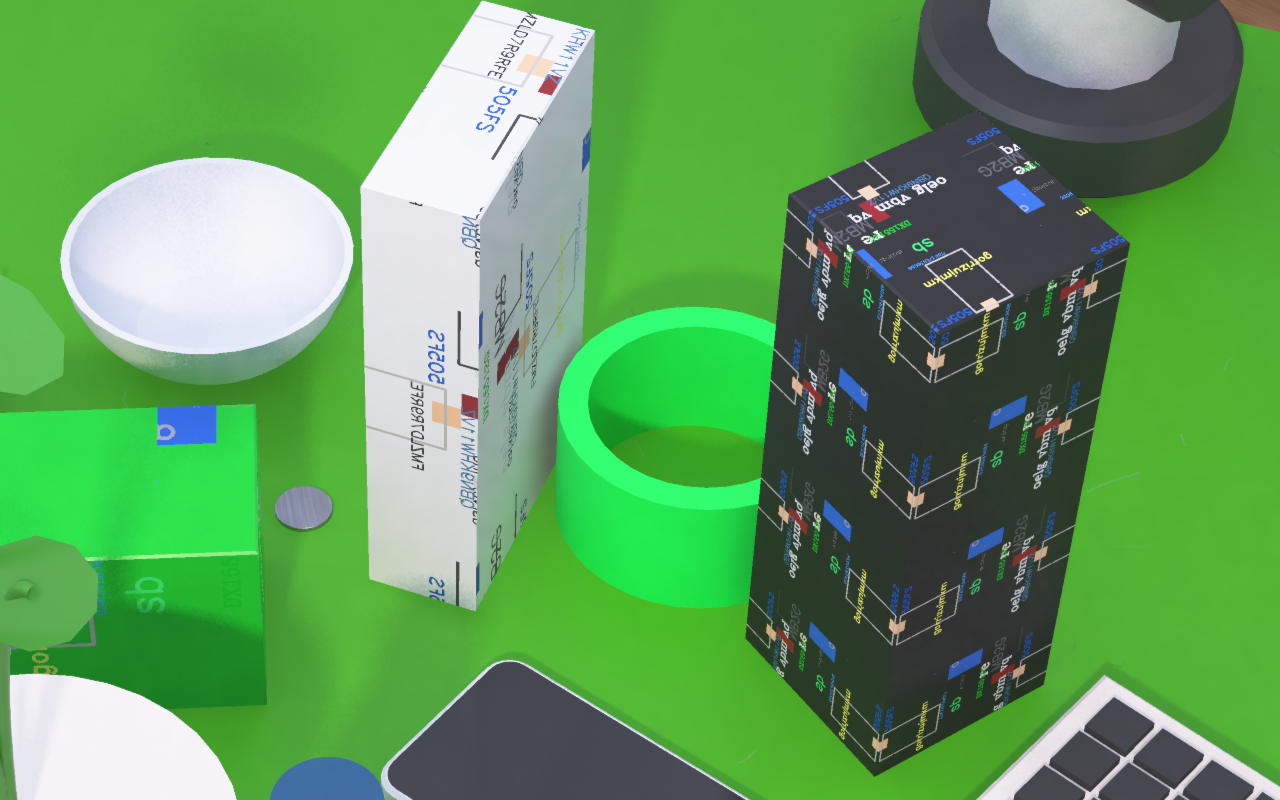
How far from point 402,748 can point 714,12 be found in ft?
1.319

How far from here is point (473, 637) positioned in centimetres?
110.7

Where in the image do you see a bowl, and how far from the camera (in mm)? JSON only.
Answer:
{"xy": [207, 268], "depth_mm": 1219}

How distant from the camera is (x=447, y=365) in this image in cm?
103.8

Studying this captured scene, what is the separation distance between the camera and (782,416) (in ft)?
3.373

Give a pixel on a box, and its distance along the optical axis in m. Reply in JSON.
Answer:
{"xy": [474, 299], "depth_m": 1.014}

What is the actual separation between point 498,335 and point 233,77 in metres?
0.302

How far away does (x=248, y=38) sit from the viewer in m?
1.322

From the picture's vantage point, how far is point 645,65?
1.321 m

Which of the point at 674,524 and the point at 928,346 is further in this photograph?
the point at 674,524

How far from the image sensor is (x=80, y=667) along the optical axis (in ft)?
3.479

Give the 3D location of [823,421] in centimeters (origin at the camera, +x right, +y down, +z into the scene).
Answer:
(5.5, 0.6, 100.8)

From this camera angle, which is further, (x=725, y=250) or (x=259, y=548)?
(x=725, y=250)

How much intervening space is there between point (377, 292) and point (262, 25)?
330 mm

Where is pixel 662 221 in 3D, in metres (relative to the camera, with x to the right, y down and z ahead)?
(0.008, -0.067, 1.256)

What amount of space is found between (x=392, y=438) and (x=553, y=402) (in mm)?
84

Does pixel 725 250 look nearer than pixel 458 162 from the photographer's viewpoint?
No

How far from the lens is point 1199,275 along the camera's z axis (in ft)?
4.092

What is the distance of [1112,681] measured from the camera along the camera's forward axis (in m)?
1.086
